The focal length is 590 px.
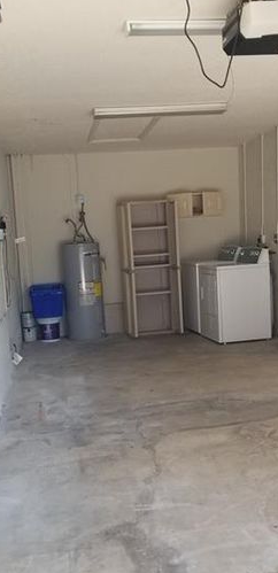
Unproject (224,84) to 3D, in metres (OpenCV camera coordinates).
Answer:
(0.66, -1.54, 4.62)

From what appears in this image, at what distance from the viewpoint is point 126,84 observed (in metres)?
4.64

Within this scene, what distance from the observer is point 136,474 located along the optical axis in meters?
3.27

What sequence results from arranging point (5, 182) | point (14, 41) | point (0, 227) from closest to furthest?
point (14, 41), point (0, 227), point (5, 182)

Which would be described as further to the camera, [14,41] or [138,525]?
[14,41]

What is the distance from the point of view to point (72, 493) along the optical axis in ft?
10.1

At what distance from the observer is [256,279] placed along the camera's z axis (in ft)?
22.5

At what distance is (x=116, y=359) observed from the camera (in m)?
6.38

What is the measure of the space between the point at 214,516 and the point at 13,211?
5891 millimetres

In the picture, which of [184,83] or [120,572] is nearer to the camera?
[120,572]

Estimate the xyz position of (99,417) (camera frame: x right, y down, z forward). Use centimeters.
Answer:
(-30, 98, 437)

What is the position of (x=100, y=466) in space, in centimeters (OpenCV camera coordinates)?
(-23, 106, 342)

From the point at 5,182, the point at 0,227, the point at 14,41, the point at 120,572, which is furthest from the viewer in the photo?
the point at 5,182

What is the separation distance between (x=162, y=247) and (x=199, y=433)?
4436mm

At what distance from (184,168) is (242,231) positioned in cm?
118

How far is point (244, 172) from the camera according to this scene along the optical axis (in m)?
8.04

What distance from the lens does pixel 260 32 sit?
296 cm

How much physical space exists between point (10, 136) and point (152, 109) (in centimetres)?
176

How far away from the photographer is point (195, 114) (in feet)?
19.1

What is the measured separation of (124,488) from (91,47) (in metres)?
2.62

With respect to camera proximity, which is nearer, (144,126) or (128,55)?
(128,55)

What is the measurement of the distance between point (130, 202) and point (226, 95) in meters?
2.62

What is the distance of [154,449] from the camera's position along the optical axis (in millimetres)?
3642
